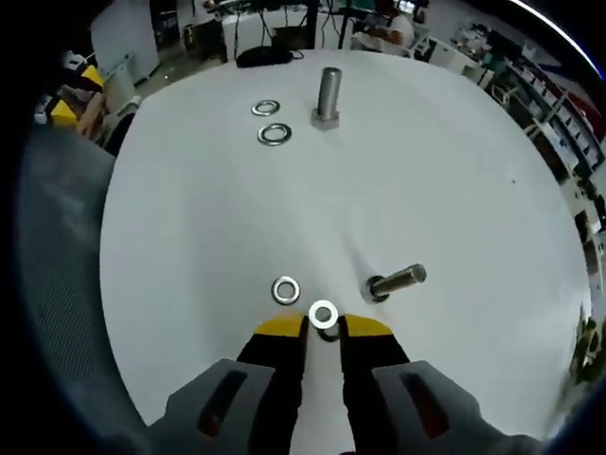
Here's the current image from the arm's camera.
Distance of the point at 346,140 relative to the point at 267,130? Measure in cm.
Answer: 8.5 centimetres
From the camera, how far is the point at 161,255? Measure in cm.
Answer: 12.8 centimetres
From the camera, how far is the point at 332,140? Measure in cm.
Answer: 19.3 centimetres
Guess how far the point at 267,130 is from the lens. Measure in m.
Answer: 0.194 metres
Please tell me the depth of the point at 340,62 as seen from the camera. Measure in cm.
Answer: 31.4 centimetres
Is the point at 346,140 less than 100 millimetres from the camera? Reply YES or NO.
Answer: NO
